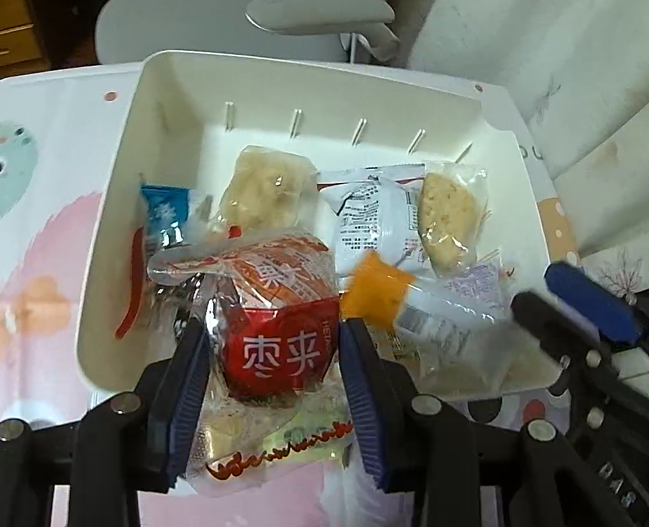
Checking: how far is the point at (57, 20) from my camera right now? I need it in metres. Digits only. 0.948
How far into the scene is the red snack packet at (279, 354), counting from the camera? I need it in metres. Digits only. 0.109
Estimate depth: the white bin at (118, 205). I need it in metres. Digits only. 0.226
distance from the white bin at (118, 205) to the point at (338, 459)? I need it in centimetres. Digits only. 23.2
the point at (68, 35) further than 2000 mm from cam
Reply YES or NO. NO
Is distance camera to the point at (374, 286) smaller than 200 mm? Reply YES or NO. NO
